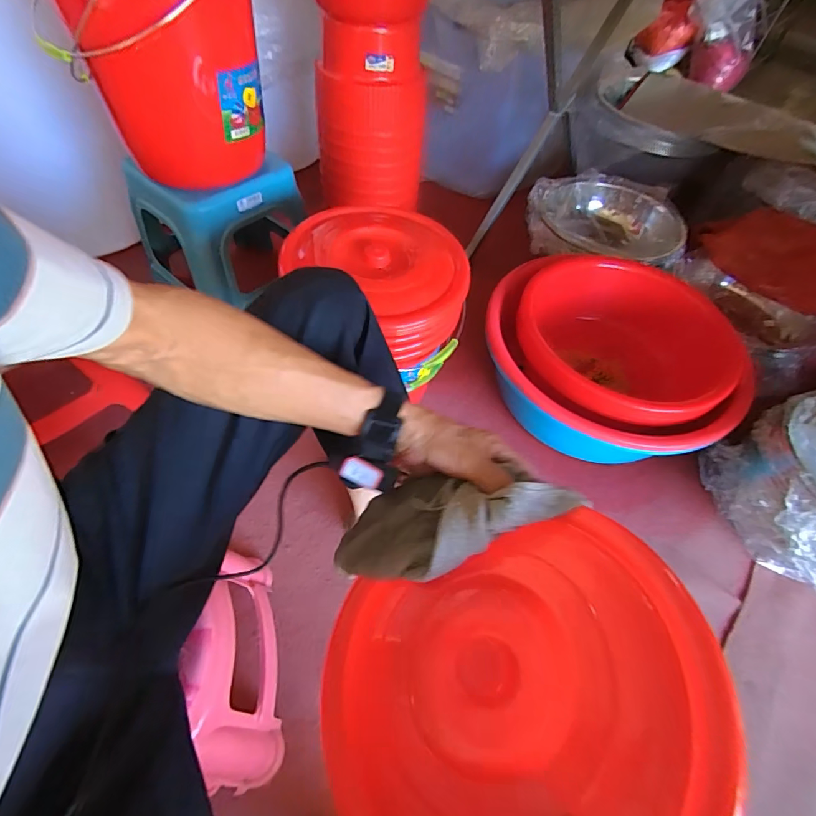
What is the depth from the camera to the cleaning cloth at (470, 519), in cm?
41.6
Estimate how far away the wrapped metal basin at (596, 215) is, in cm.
122.0
